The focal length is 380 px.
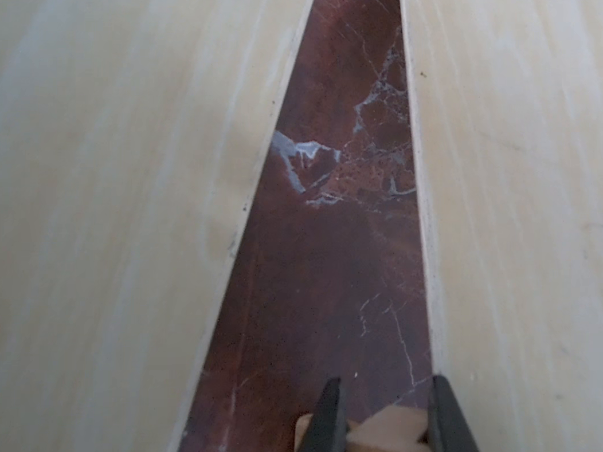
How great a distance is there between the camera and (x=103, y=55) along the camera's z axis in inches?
3.85

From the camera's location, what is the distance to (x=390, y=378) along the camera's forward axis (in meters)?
0.15

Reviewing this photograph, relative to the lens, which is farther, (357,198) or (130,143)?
(357,198)

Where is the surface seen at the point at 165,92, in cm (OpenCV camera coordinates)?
(-3.4, -3.3, 10.6)

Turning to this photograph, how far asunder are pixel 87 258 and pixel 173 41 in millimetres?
54

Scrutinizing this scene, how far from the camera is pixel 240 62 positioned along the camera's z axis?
119 millimetres

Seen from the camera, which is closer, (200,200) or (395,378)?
(200,200)

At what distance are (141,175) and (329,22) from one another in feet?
0.30

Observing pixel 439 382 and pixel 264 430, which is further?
pixel 264 430

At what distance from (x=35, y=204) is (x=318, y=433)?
0.234 feet

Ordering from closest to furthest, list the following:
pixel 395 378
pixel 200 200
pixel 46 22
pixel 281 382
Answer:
pixel 46 22, pixel 200 200, pixel 281 382, pixel 395 378

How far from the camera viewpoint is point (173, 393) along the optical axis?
113 mm

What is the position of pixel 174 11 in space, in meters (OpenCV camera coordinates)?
(-0.033, -0.054, 0.106)

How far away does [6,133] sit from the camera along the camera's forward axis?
0.09m

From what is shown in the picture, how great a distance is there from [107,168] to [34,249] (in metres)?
0.02

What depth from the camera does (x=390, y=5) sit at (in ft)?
0.53

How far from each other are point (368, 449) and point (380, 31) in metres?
0.15

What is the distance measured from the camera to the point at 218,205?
0.381 feet

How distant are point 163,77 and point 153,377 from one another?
2.74 inches

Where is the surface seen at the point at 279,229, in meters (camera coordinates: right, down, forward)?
(-0.006, 0.001, 0.134)

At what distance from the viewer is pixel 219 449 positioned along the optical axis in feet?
0.41

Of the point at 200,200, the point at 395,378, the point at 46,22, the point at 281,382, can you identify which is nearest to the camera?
the point at 46,22

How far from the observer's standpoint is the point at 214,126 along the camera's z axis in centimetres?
11.4
